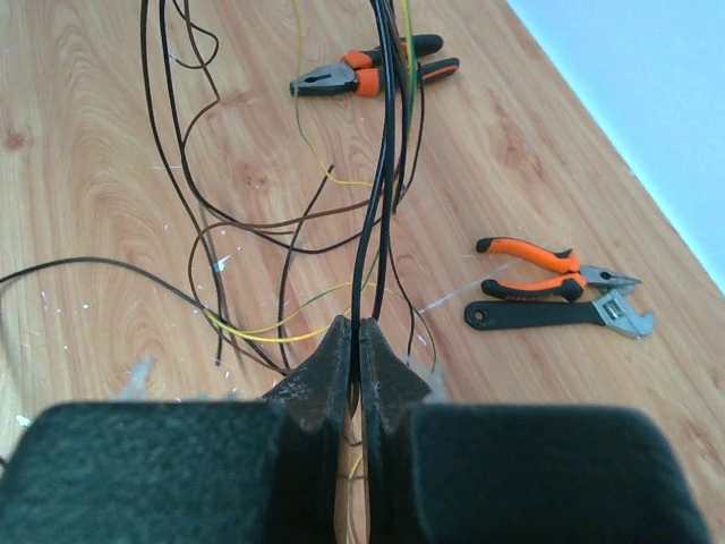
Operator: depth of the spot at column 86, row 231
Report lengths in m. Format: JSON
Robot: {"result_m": 0.301}
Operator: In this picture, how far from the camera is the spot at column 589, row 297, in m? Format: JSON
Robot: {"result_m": 0.395}
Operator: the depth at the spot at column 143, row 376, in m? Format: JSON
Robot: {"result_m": 0.270}
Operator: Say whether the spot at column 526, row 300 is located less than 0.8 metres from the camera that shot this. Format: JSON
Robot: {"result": true}
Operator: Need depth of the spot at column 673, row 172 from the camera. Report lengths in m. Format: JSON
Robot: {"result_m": 0.496}
